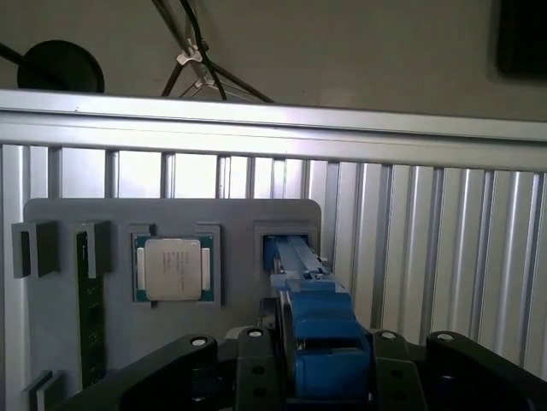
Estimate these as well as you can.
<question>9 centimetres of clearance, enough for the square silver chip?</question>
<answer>Yes</answer>
